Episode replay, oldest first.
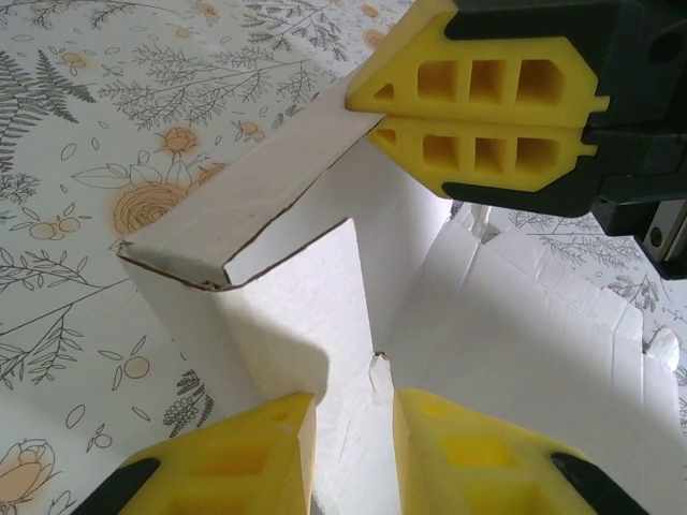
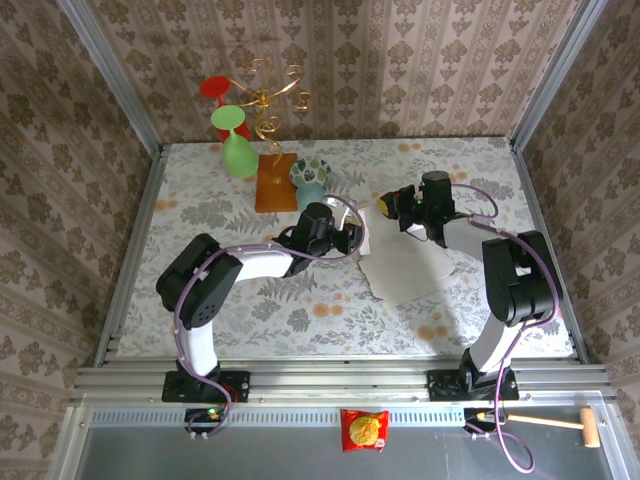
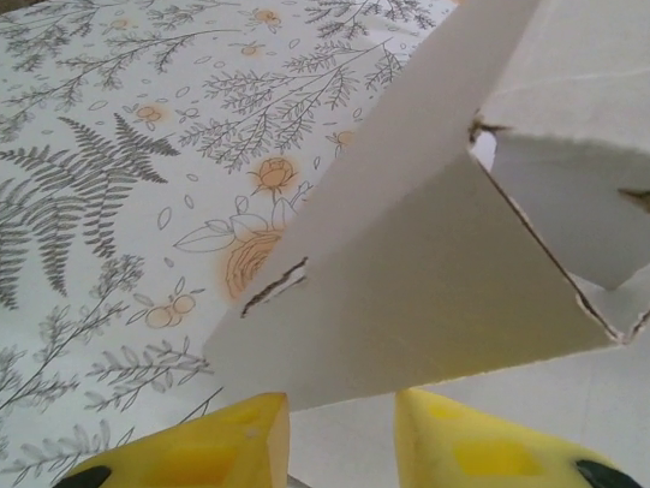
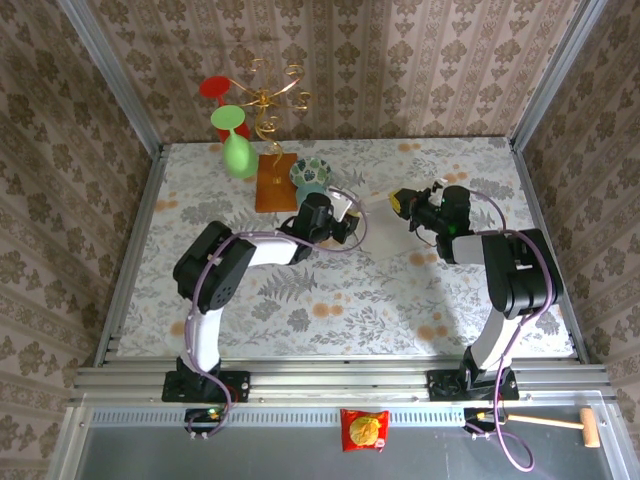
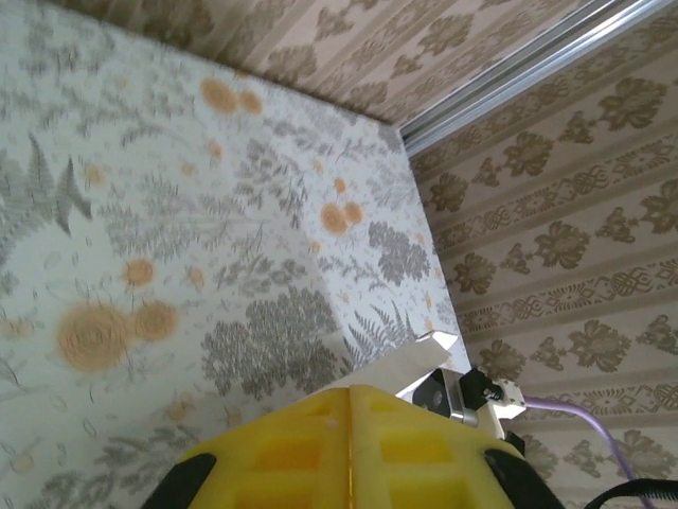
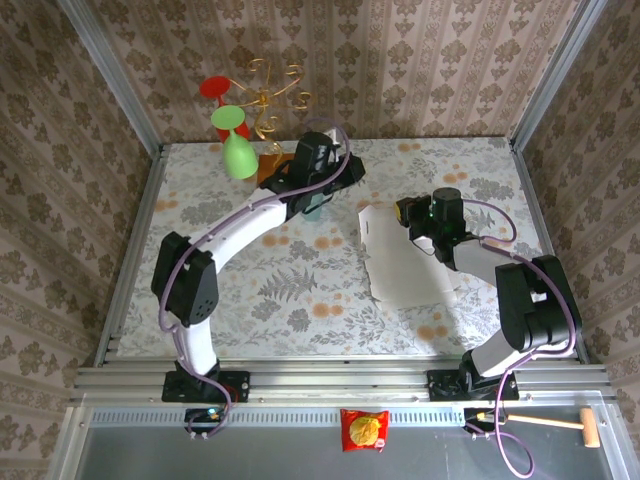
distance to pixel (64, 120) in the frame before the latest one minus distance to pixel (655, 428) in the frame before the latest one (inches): -7
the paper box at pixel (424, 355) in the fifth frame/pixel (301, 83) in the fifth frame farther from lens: pixel (301, 83) in the fifth frame
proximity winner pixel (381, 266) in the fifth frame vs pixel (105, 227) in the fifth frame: pixel (105, 227) in the fifth frame
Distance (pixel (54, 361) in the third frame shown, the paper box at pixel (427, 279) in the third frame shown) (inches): 6
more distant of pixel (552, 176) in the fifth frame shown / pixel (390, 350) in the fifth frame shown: pixel (552, 176) in the fifth frame shown
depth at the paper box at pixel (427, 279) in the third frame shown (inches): 3
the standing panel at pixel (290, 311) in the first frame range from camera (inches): 3
